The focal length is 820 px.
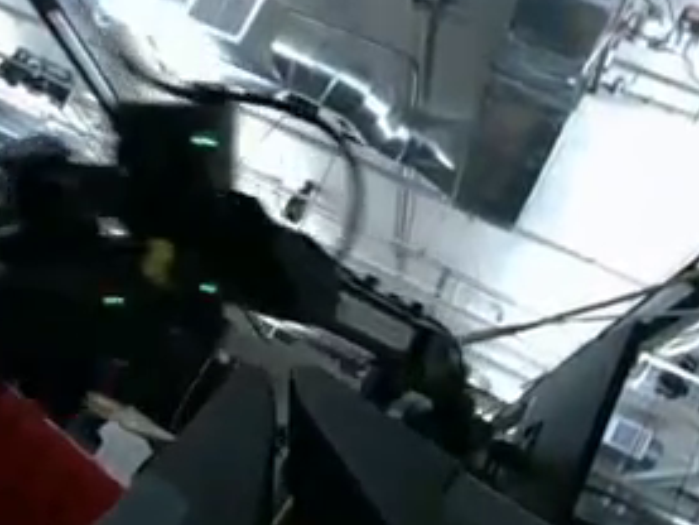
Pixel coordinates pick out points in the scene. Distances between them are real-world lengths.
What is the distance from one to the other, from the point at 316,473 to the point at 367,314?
49.0 centimetres

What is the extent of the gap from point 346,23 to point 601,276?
2171 mm

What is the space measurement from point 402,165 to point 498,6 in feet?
5.103

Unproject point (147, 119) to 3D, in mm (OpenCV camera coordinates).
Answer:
(-111, -78, 438)

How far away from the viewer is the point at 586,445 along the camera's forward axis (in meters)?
1.185

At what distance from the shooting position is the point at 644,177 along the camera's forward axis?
4288 millimetres

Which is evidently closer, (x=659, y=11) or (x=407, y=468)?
(x=407, y=468)

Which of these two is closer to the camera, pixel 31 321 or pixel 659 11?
pixel 31 321

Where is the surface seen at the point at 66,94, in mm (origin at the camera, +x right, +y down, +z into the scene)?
(-1871, -1114, 5177)

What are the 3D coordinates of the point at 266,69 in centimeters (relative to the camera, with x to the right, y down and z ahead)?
(-49.6, -112.1, 473.1)

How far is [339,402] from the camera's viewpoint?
3.65 inches

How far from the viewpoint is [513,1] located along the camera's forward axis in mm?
3634

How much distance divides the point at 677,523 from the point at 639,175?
7.368ft

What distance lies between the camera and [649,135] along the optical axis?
401.1 centimetres

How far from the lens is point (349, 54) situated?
4.533 meters

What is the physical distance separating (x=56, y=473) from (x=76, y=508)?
0.030m

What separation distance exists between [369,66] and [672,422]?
9.335ft

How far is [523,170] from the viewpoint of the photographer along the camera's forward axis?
4571 mm

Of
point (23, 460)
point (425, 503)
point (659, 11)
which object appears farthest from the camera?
point (659, 11)

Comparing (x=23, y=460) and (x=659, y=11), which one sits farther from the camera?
(x=659, y=11)

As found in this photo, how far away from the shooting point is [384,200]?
17.771 feet

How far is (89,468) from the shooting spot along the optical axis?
0.591 m

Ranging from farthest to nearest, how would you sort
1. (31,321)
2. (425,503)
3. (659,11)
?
(659,11), (31,321), (425,503)
